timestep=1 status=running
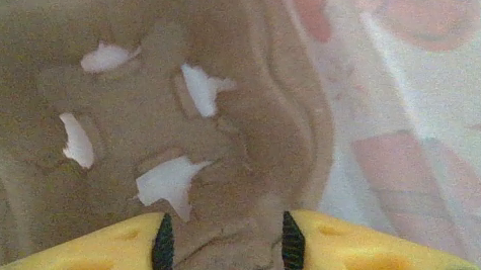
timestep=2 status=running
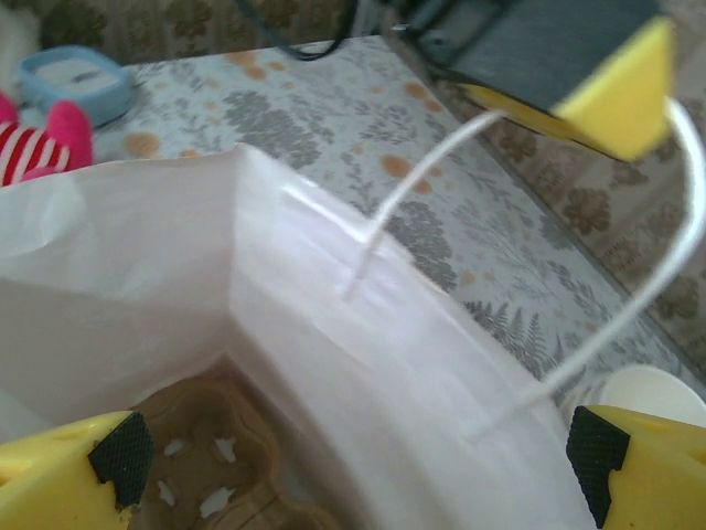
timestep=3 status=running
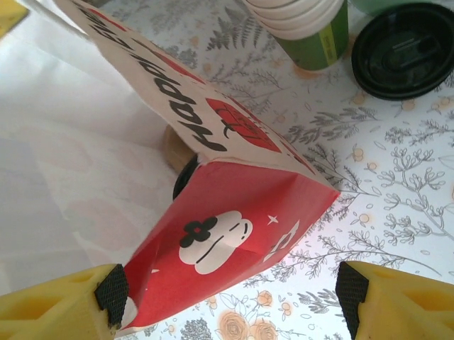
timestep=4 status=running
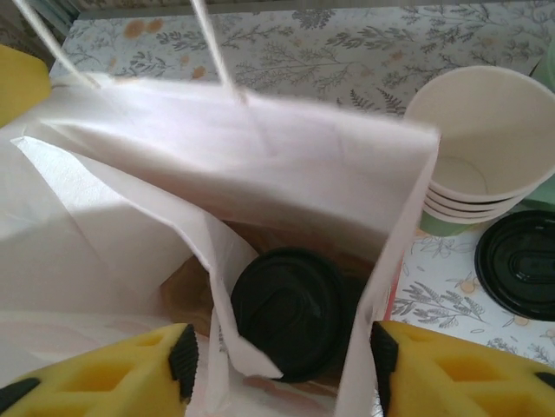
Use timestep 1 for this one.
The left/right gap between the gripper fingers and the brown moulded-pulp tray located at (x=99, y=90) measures 52 mm left.
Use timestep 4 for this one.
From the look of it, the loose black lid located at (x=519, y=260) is 289 mm from the camera.
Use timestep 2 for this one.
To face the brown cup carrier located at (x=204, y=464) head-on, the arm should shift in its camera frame down.
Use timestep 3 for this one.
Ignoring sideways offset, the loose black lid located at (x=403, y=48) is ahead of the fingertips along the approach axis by 226 mm.
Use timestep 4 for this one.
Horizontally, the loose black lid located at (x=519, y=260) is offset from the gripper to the right.
